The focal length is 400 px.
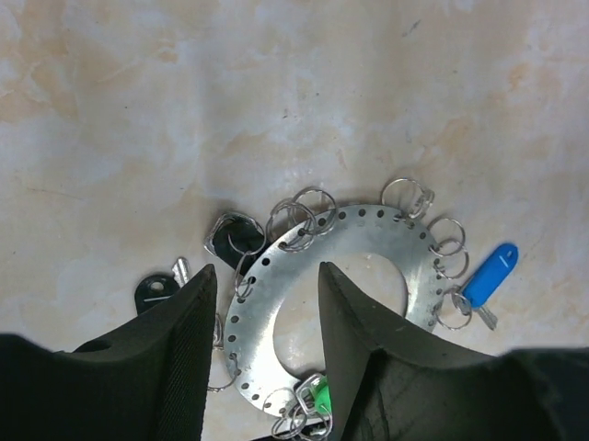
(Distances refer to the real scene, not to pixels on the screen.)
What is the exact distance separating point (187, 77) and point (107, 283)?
0.10m

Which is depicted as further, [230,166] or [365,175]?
[365,175]

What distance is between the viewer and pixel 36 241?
0.16 metres

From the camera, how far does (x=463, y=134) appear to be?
0.22 metres

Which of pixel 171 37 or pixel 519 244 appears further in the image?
pixel 519 244

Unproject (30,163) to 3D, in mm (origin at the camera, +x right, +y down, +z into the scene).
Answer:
(-104, -22, 149)

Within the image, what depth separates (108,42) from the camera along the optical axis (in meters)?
0.15

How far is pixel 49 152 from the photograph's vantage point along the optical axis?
0.15 meters

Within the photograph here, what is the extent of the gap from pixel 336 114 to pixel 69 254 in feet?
0.45

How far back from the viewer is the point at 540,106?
0.23 m

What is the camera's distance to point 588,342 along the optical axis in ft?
1.09

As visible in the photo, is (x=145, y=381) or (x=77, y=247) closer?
(x=145, y=381)

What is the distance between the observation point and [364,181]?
0.21 meters

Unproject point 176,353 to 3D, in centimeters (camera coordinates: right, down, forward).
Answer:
(-2.6, 2.9, 8.5)

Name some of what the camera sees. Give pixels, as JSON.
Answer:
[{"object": "keyring", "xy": [388, 230]}]

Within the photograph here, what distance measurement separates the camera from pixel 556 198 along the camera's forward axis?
0.27m

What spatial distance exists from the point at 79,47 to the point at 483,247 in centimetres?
24.2

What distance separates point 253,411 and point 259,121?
165 mm
